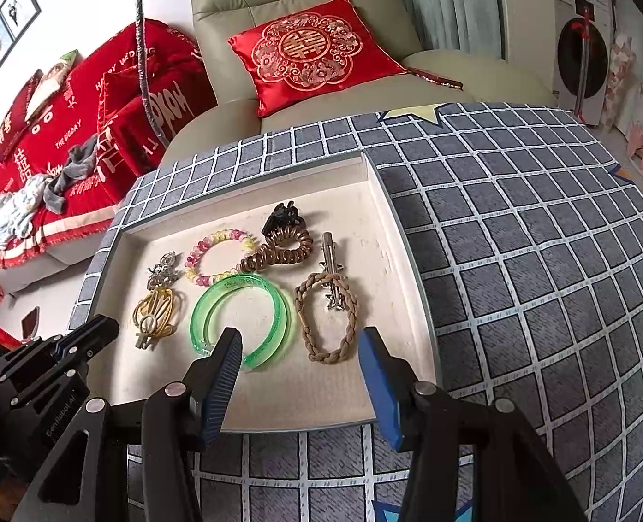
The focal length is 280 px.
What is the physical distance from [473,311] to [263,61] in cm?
80.0

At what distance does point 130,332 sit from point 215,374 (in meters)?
0.207

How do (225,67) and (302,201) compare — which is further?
(225,67)

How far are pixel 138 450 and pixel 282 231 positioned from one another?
0.222 metres

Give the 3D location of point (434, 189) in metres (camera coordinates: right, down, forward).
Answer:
(0.104, -0.065, 0.240)

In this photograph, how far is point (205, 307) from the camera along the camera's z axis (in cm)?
21.4

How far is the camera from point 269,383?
0.173m

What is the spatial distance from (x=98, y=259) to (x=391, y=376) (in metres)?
0.402

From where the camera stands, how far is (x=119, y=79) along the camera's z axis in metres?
0.643

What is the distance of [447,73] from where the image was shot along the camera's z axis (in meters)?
0.550

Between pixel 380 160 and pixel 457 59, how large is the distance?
2.052 feet

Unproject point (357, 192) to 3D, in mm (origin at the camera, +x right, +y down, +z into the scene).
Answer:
(34, -63, 256)

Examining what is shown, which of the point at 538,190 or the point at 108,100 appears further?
the point at 108,100

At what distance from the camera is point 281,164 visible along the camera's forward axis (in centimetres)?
31.6

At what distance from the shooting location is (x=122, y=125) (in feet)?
1.962

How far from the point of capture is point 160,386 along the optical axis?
18.5 centimetres

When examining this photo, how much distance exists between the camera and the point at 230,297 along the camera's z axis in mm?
218

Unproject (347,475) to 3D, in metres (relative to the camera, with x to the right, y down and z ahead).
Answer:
(0.018, 0.125, 0.131)

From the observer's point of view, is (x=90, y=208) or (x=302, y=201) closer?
(x=302, y=201)

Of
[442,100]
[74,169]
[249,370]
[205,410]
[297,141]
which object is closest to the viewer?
[205,410]

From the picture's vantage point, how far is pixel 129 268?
0.275 metres

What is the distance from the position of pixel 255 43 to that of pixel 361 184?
0.724 m

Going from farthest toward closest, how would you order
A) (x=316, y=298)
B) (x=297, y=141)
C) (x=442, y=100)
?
1. (x=442, y=100)
2. (x=297, y=141)
3. (x=316, y=298)
